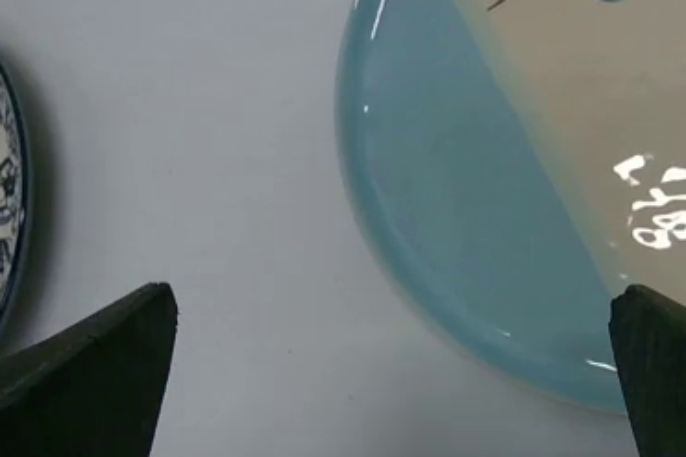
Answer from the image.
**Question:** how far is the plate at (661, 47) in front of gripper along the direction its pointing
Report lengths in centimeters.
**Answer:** 9.9 cm

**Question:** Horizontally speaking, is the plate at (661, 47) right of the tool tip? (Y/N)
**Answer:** Y

